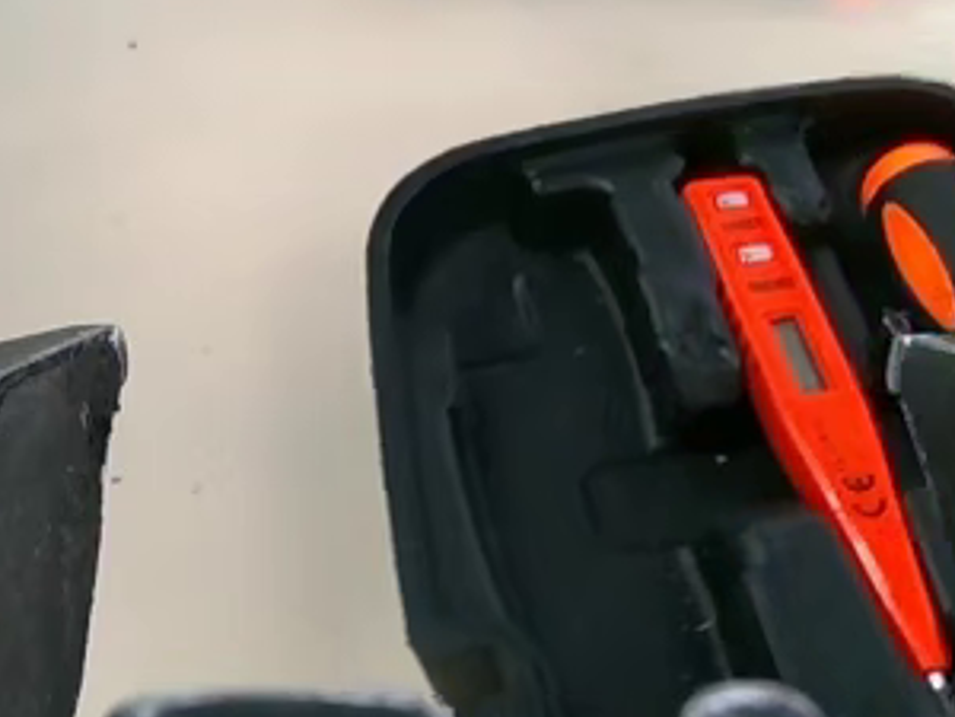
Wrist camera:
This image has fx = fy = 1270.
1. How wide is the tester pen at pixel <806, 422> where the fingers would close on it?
1.9 centimeters.
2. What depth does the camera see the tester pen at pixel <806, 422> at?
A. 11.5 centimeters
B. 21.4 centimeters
B. 21.4 centimeters
